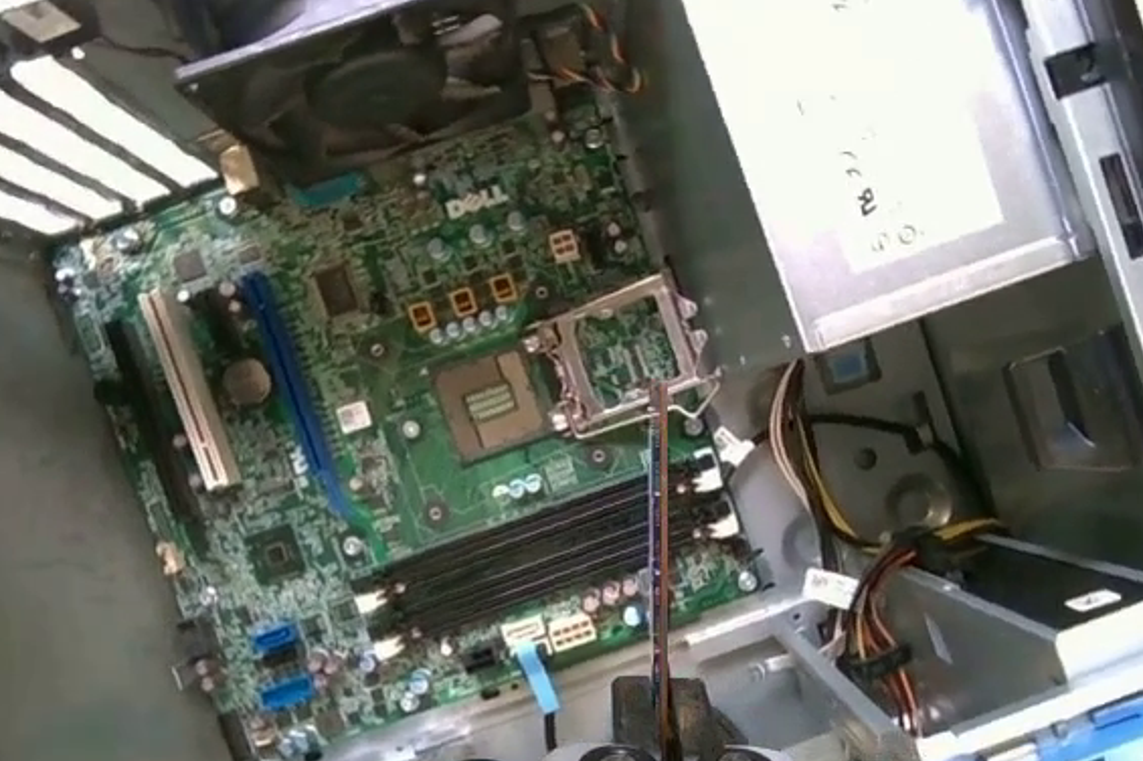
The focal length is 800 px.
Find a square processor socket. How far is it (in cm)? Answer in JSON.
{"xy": [488, 395], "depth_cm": 34.5}
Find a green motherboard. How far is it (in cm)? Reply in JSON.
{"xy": [353, 316], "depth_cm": 34.4}
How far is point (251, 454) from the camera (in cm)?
34.4
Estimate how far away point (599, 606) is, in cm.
34.7
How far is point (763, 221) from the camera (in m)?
0.206
